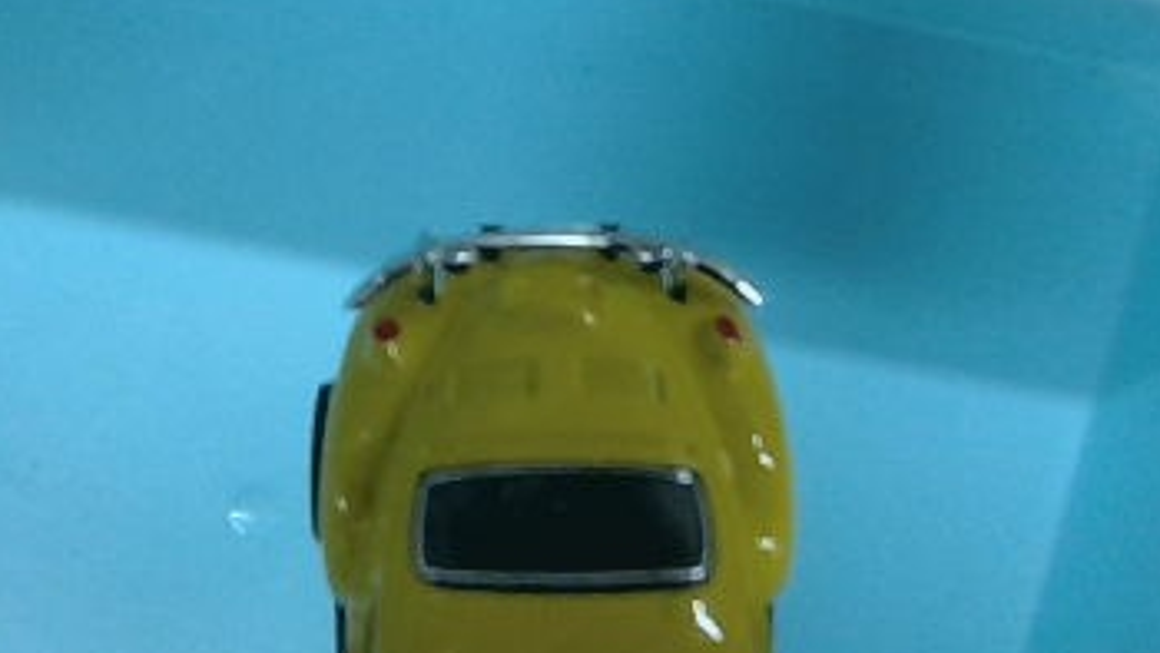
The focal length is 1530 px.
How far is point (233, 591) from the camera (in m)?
0.28
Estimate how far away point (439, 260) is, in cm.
16.1
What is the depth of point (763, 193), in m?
0.28
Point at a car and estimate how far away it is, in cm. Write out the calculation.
Pixel: (555, 488)
Edge pixels: (339, 624), (770, 624)
Span in the image = 770 - 339 = 431 px
Actual span ≈ 4.0 cm
Depth = focal length × actual span / span in the image = 1530 × 4.0 / 431 = 14.2 cm
